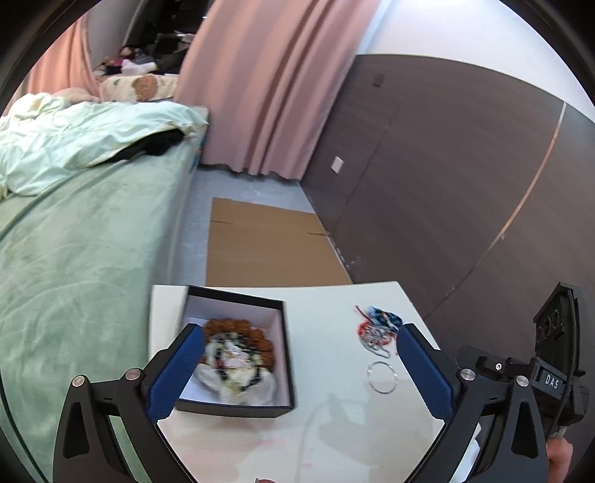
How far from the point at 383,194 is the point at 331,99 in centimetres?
89.6

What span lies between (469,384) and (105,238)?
0.422 meters

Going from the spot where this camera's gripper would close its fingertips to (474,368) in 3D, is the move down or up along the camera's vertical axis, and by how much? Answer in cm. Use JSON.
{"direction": "down", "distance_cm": 5.0}

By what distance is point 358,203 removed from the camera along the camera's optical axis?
1.125m

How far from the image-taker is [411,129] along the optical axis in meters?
0.802

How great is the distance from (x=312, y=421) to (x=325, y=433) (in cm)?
2.2

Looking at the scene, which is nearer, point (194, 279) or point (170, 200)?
point (170, 200)

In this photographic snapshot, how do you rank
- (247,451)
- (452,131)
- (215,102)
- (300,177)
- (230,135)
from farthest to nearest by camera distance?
(300,177), (230,135), (215,102), (452,131), (247,451)

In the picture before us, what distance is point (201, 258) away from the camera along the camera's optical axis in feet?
2.932

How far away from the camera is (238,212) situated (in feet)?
4.018

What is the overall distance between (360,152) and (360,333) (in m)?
1.087

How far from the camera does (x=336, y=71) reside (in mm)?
1130

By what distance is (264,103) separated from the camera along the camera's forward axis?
3.946 feet

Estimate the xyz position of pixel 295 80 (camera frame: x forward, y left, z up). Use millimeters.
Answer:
(1132, 27, 1127)

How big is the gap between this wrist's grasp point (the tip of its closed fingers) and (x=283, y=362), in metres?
0.099

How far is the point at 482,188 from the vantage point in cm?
53.3

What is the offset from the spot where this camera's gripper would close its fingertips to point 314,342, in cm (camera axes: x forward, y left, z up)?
(15.4, -1.9, -7.4)

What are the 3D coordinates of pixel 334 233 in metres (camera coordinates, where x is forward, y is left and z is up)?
(1.304, -0.200, 0.142)

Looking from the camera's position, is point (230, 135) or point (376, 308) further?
point (230, 135)

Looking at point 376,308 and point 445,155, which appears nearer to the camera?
point 376,308

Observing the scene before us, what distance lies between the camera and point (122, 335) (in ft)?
0.618

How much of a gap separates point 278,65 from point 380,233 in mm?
1178

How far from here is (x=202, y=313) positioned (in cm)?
23.1

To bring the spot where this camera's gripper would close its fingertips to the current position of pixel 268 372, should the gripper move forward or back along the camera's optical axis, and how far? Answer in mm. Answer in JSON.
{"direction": "forward", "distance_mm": 72}

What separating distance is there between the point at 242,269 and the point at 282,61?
1265 millimetres

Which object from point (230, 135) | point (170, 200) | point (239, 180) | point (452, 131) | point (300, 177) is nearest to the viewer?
point (170, 200)

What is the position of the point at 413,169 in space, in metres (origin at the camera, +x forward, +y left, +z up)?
(0.806, -0.469, 0.363)
